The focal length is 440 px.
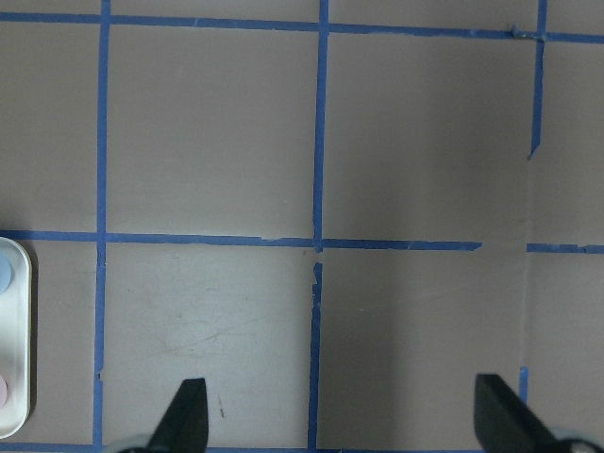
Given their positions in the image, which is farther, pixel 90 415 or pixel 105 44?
pixel 90 415

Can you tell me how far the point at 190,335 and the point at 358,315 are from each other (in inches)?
7.46

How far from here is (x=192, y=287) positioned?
487mm

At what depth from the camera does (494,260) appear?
0.495 m

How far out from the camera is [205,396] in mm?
132

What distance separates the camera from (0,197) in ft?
1.542

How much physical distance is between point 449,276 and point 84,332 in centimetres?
41.2

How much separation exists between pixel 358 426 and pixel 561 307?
27.0cm

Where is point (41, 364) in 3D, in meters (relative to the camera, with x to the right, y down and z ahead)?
(-0.300, 0.156, 0.492)

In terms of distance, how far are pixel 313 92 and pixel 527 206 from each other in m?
0.266

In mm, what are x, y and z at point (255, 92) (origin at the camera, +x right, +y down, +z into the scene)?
(-57, -140, 467)

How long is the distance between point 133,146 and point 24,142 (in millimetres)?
115

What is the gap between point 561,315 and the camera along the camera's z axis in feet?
1.660

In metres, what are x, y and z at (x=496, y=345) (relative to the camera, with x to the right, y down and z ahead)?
(0.215, 0.138, 0.507)

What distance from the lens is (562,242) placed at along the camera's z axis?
1.626 ft

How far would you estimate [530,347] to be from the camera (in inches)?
20.05

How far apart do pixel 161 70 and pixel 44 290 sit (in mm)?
271

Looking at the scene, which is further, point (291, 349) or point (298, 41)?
point (291, 349)

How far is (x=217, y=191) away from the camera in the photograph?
0.477 meters

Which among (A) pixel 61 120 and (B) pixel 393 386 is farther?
(B) pixel 393 386

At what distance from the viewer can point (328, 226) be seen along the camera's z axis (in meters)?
0.485
